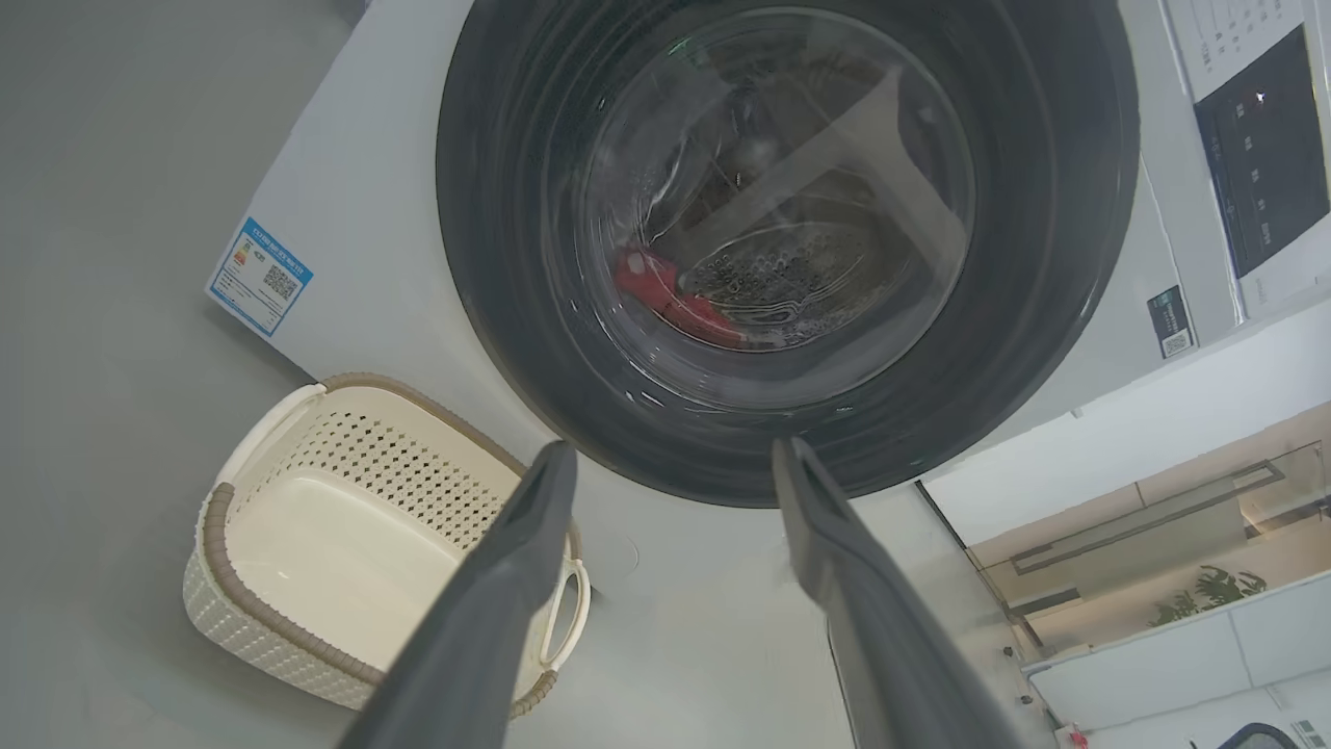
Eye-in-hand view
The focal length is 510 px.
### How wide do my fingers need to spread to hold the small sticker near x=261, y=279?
0.061 metres

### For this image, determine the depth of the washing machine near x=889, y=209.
0.359 metres

